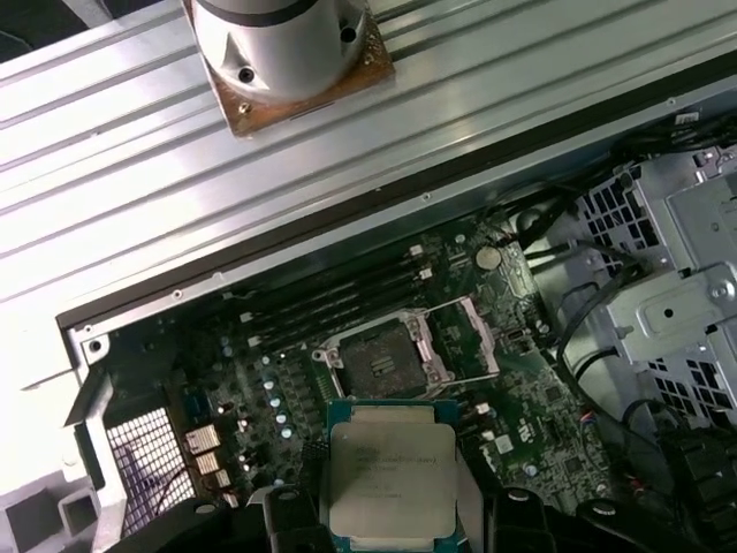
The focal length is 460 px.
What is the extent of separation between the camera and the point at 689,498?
0.305m

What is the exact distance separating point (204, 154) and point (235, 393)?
217 mm

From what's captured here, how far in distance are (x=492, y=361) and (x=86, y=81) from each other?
44.3cm

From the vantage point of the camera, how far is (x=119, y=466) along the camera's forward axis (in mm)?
247

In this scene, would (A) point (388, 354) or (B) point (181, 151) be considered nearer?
(A) point (388, 354)

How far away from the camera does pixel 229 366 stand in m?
0.379

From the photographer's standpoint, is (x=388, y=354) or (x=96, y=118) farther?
(x=96, y=118)

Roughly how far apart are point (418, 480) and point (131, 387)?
8.13 inches

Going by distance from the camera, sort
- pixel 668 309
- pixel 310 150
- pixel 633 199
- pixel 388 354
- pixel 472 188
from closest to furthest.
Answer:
pixel 472 188
pixel 668 309
pixel 633 199
pixel 388 354
pixel 310 150

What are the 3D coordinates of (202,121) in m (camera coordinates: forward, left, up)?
(0.421, 0.152, 0.148)

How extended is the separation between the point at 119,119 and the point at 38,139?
7.9 cm

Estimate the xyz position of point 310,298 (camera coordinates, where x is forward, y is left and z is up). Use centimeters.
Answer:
(38.0, 4.6, -1.5)

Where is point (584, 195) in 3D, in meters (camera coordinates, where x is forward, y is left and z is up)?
(0.377, -0.181, 0.071)

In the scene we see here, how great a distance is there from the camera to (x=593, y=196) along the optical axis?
14.27 inches

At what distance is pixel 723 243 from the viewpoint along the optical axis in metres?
0.296

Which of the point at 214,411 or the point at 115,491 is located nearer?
the point at 115,491

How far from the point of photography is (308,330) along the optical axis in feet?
1.242

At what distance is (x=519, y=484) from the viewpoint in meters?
0.366

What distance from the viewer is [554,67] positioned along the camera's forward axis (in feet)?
1.370

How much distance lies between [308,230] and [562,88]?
1.037 ft

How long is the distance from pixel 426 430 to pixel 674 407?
1.028 ft

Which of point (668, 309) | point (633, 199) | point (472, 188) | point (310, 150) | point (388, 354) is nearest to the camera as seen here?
point (472, 188)

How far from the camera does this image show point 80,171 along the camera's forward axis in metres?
0.420
